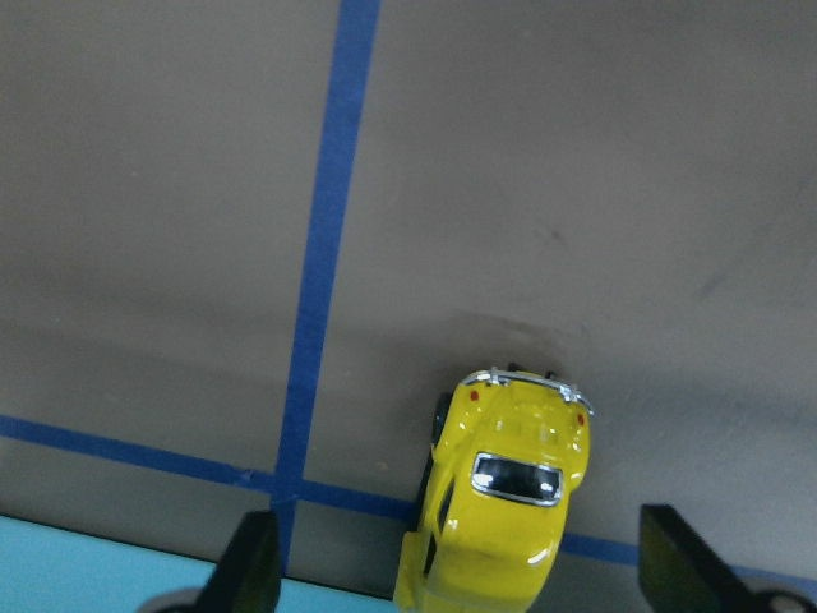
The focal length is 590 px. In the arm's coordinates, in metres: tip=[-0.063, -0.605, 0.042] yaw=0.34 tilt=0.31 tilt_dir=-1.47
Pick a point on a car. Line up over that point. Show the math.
Car: pixel (506, 466)
Where the gripper would land: (456, 510)
Error right in the image ≈ 0.013 m
Error up in the image ≈ 0.011 m
Image right, in the arm's axes = (cos(yaw), sin(yaw)) = (cos(0.34), sin(0.34)) = (0.943, 0.333)
Image up, in the arm's axes = (-sin(yaw), cos(yaw)) = (-0.333, 0.943)
Move = error right × image right + error up × image up = 0.013 × (0.943, 0.333) + 0.011 × (-0.333, 0.943) = (0.009, 0.015) m
New position = tip + move = (-0.063, -0.605) + (0.009, 0.015) = (-0.054, -0.590) m
Distance to move = √(0.009² + 0.015²) = 0.017 m
Already lined up (within 0.02 m)? 0.017 < 0.02, so yes
